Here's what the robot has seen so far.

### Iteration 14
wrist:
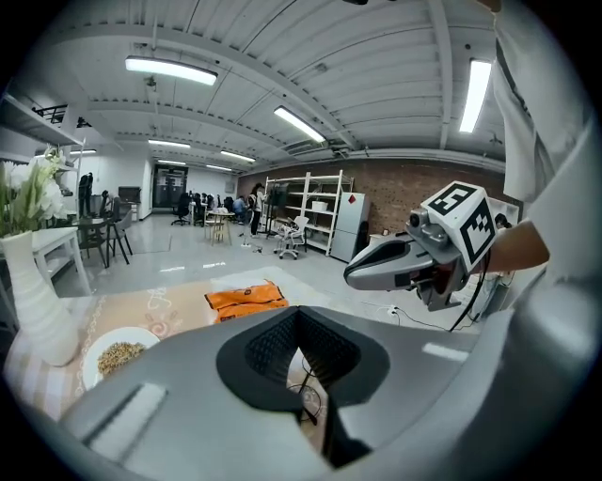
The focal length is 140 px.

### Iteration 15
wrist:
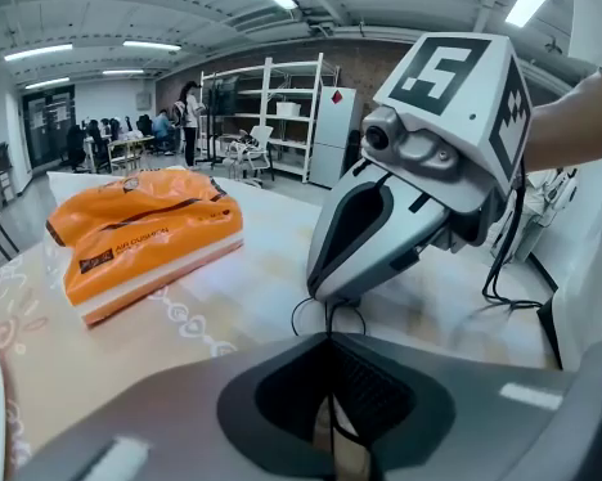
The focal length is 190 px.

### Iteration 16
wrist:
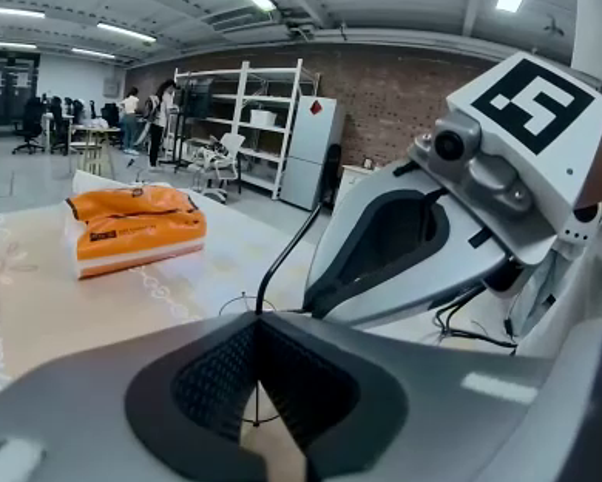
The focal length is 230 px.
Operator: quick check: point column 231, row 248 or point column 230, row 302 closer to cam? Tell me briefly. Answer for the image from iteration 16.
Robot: The nearer one is point column 230, row 302.
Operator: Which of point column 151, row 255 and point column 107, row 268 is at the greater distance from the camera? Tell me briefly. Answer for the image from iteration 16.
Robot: Point column 151, row 255 is further away.
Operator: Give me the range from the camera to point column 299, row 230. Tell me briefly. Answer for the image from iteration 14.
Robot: 286 cm from the camera.
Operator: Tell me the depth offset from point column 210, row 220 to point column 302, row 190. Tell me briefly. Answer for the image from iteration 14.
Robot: It's 94 cm farther away.
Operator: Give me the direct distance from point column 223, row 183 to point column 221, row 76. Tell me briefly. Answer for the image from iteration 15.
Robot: They're about 438 cm apart.
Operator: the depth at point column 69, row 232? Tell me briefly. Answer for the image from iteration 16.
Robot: Close to 16 cm.
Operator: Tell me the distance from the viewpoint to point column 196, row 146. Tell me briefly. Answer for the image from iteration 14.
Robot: I'd say 358 cm.
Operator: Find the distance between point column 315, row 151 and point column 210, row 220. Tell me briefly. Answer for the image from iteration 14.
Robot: approx 331 cm
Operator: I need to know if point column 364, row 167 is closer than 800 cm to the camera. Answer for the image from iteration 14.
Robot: Yes
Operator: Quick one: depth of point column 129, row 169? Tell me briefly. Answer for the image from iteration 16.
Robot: Maybe 288 cm.
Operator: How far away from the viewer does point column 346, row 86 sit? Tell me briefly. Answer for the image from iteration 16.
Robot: 301 cm, roughly.
